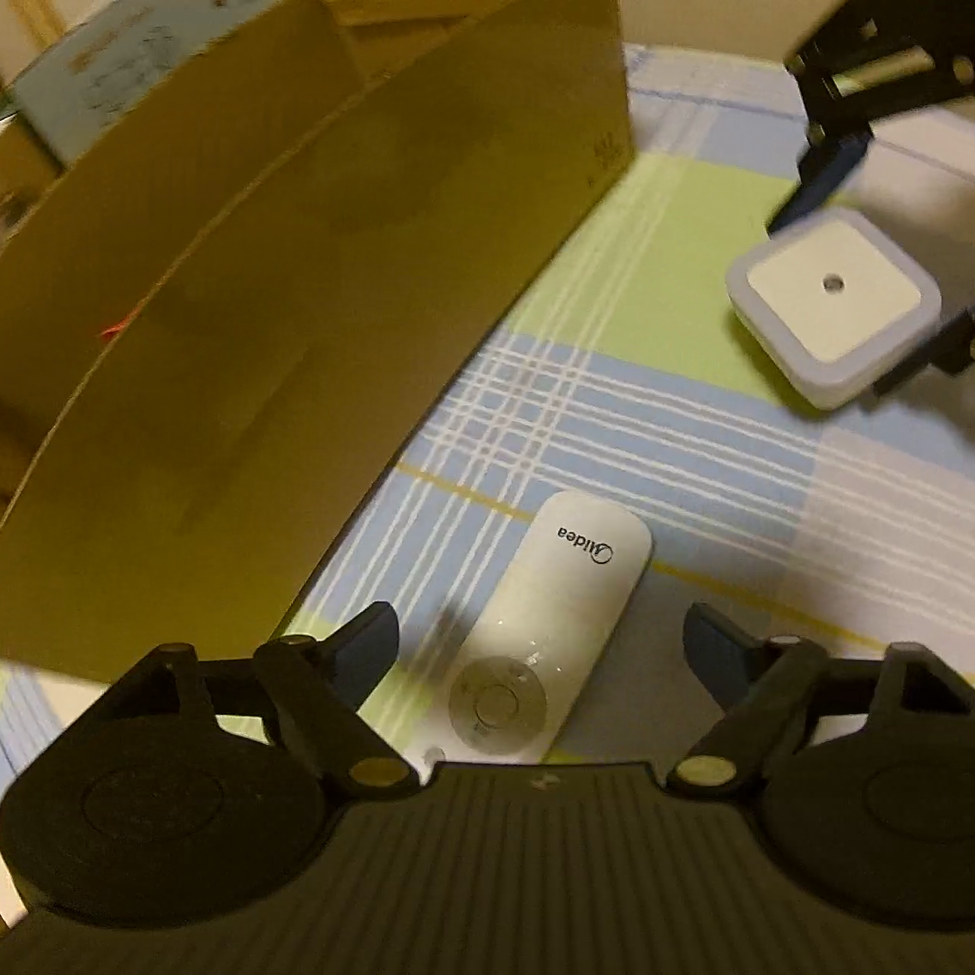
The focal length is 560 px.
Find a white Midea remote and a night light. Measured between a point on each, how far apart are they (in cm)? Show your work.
White Midea remote: pixel (558, 609), depth ≈ 17.1 cm
Night light: pixel (833, 308), depth ≈ 16.0 cm
Difference in the image plane ≈ 13.2 cm
Depth difference = 17.1 - 16.0 = 1.1 cm
Total distance = √(difference in the image plane² + depth difference²) = √(13.2² + 1.1²) = 13.2 cm
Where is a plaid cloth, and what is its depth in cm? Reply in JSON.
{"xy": [706, 466], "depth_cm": 19.6}
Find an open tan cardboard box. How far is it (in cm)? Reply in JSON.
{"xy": [295, 338], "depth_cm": 14.4}
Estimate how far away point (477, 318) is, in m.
0.219
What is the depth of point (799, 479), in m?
0.186
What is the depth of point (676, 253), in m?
0.241
